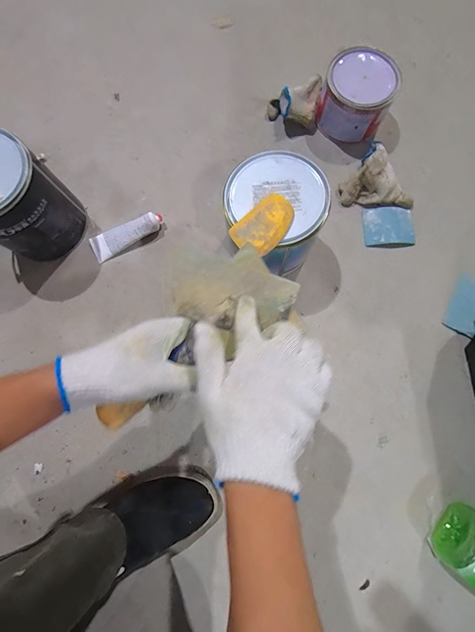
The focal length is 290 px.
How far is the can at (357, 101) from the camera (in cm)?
57.9
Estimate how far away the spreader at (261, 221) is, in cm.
42.3
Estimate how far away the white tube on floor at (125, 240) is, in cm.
57.1
